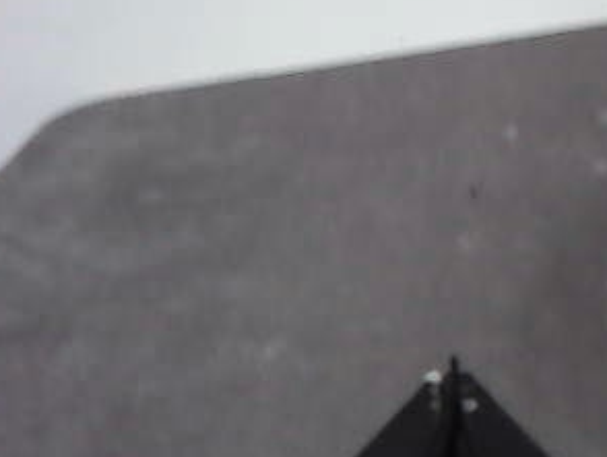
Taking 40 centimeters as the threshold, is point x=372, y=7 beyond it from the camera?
yes

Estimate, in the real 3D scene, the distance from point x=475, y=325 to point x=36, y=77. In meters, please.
0.543 meters

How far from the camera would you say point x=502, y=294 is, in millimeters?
446 millimeters

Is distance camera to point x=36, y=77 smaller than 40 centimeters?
no

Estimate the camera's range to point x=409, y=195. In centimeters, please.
55.9 centimeters

